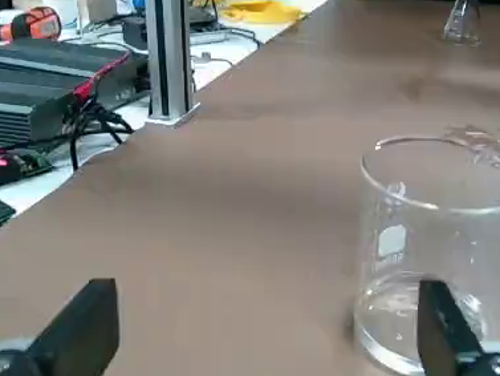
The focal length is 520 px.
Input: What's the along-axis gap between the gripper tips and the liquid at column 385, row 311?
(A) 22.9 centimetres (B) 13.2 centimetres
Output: B
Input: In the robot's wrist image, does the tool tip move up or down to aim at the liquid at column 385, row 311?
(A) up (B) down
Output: B
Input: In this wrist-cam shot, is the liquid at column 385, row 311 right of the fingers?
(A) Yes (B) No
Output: A
